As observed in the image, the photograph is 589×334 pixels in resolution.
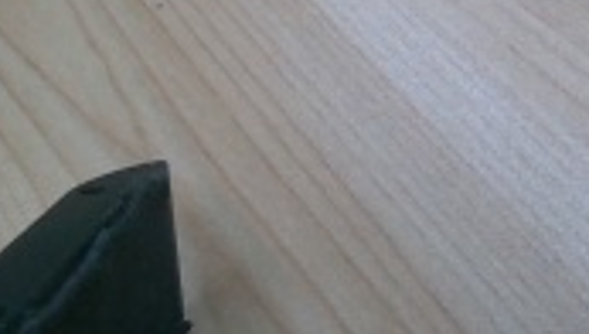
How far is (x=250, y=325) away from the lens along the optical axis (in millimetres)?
103

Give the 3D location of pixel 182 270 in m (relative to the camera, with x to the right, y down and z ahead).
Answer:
(-0.015, 0.015, 0.108)

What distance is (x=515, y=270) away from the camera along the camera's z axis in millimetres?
101

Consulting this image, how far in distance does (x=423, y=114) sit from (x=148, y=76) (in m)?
0.045

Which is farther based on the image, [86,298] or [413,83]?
[413,83]

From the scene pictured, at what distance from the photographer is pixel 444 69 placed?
0.118 m

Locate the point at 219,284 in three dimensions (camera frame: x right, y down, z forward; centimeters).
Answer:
(-1.0, 1.6, 10.7)

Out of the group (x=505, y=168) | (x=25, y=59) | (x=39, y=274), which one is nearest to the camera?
(x=39, y=274)

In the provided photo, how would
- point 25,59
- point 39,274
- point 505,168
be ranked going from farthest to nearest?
point 25,59, point 505,168, point 39,274

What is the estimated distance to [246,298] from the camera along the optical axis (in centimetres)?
10.5

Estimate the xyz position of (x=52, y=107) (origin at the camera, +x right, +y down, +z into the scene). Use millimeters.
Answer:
(-38, -10, 124)

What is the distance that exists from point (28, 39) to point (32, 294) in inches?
3.10

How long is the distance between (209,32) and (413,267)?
0.054 meters

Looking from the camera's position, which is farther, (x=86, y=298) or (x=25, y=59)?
(x=25, y=59)

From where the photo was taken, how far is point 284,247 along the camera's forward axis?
0.108m

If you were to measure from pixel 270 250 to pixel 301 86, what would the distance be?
1.10 inches

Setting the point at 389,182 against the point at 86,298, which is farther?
the point at 389,182

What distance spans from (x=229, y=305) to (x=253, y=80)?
0.037m

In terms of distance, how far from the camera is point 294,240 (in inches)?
4.26

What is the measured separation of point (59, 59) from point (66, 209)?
57mm

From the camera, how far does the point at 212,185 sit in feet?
0.374

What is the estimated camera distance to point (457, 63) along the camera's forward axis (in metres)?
0.118

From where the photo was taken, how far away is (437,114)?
0.376ft
